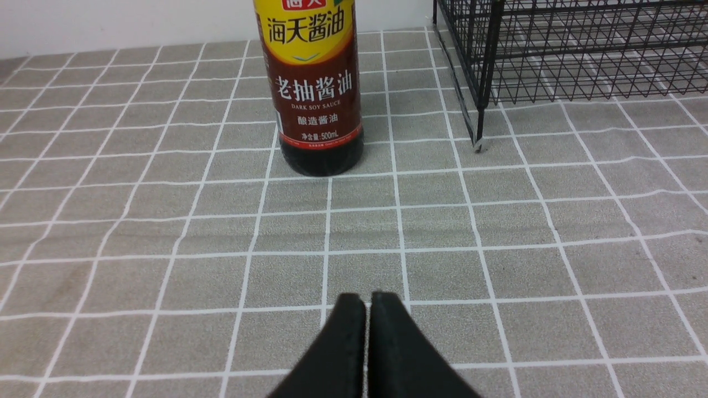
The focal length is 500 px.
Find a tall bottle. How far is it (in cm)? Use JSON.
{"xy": [306, 26], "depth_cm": 28.8}
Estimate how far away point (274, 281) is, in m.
0.300
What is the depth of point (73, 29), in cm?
54.0
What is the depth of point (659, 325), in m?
0.264
